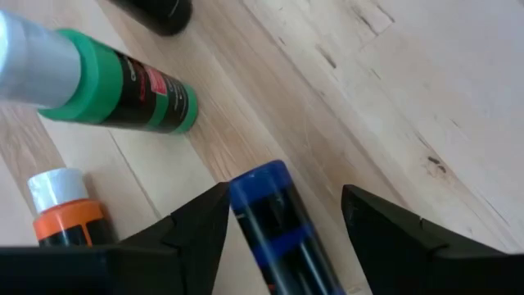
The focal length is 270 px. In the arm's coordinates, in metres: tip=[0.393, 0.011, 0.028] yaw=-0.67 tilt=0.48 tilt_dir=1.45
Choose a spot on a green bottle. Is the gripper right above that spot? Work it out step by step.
Green bottle: at (124, 79)
Going straight down, the gripper lands at: (295, 190)
Offset right in the picture: about -0.062 m
Offset up in the picture: about 0.046 m
Picture right, in the arm's axes = (cos(yaw), sin(yaw)) = (cos(-0.67), sin(-0.67)) = (0.784, -0.621)
Picture up, in the arm's axes = (-sin(yaw), cos(yaw)) = (0.621, 0.784)
Move = offset right * picture right + offset up * picture up = -0.062 * (0.784, -0.621) + 0.046 * (0.621, 0.784) = (-0.020, 0.075) m
Target = tip + move = (0.393, 0.011) + (-0.020, 0.075) = (0.373, 0.086) m
Length of the move = sqrt((-0.020)^2 + 0.075^2) = 0.078 m
Lined up (within 0.02 m)? 0.078 >= 0.02, so no
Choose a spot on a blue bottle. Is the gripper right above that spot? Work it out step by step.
Blue bottle: at (274, 225)
Going straight down, the gripper lands at: (295, 190)
Offset right in the picture: about -0.009 m
Offset up in the picture: about -0.015 m
Picture right, in the arm's axes = (cos(yaw), sin(yaw)) = (cos(-0.67), sin(-0.67)) = (0.784, -0.621)
Picture up, in the arm's axes = (-sin(yaw), cos(yaw)) = (0.621, 0.784)
Move = offset right * picture right + offset up * picture up = -0.009 * (0.784, -0.621) + (-0.015) * (0.621, 0.784) = (-0.016, -0.006) m
Target = tip + move = (0.393, 0.011) + (-0.016, -0.006) = (0.377, 0.005) m
Length of the move = sqrt((-0.016)^2 + (-0.006)^2) = 0.017 m
Lined up (within 0.02 m)? 0.017 < 0.02, so yes
